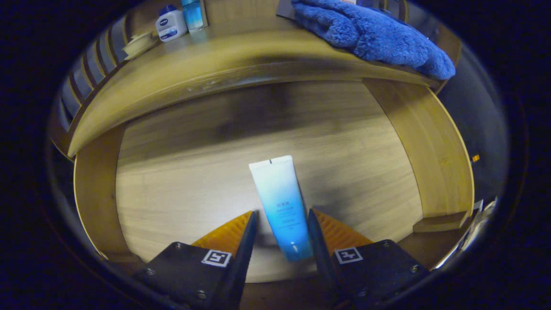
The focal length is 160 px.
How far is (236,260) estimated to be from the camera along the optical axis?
0.224 feet

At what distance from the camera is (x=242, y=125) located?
8.22 inches

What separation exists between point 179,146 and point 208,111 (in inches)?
3.03

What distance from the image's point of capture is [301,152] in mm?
191

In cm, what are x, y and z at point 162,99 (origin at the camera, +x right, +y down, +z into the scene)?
(-7.1, -3.9, 7.3)

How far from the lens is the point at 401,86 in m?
0.148

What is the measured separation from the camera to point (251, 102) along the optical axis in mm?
224

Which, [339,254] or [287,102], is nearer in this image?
[339,254]

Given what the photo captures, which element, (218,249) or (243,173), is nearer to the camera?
(218,249)

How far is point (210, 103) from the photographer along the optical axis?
0.227 meters

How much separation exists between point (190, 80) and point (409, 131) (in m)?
0.266

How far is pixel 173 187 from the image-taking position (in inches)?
6.90

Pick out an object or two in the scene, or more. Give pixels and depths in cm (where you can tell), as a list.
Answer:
- countertop (240, 48): 8.8 cm
- fluffy blue towel (374, 29)
- clear blue bottle (194, 10)
- small cream dish (138, 43)
- wooden drawer (436, 148)
- white-to-blue tube (279, 187)

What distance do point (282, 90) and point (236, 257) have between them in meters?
0.251

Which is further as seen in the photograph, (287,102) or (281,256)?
(287,102)

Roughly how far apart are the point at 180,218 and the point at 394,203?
0.938ft

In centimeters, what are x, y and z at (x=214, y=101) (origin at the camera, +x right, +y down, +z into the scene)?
(-10.2, -10.1, 22.9)

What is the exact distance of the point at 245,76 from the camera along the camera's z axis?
77mm
